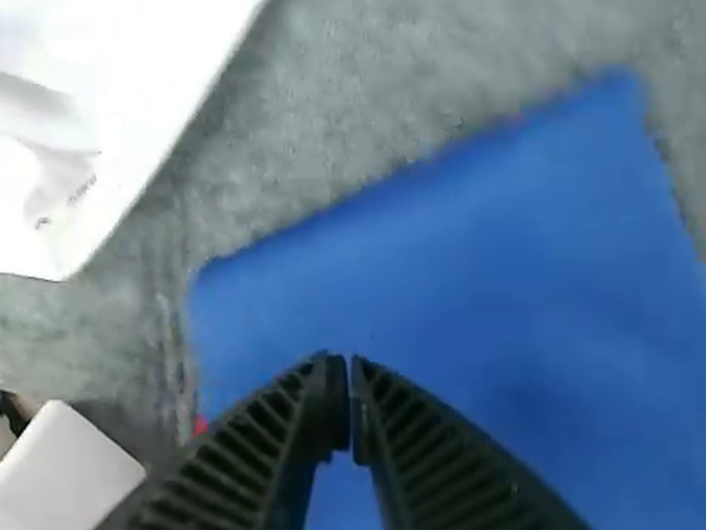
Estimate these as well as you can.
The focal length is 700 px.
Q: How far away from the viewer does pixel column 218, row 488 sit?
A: Roughly 98 mm from the viewpoint.
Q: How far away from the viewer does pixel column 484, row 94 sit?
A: Roughly 201 mm from the viewpoint.
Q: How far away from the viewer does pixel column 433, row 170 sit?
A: Roughly 191 mm from the viewpoint.
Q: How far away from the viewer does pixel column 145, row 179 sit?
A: Roughly 216 mm from the viewpoint.
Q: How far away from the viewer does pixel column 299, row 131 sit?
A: Roughly 208 mm from the viewpoint.
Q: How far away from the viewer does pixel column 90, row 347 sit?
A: Roughly 242 mm from the viewpoint.
